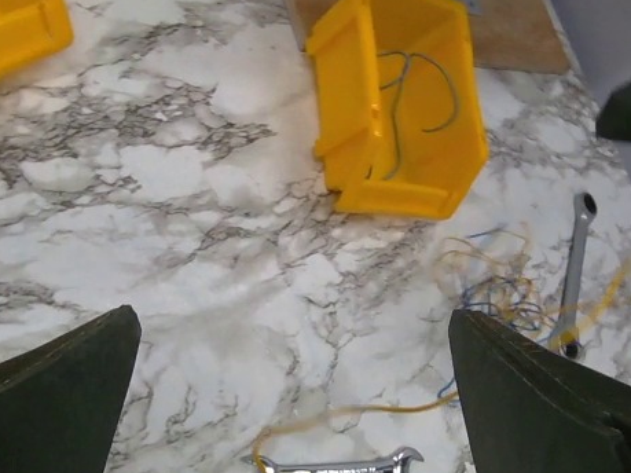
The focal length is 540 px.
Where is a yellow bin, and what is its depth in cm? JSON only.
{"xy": [403, 153], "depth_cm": 49.0}
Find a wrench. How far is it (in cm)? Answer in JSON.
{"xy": [391, 466], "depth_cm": 39.3}
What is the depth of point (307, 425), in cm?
36.9
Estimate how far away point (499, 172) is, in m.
0.58
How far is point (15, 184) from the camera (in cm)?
31.0
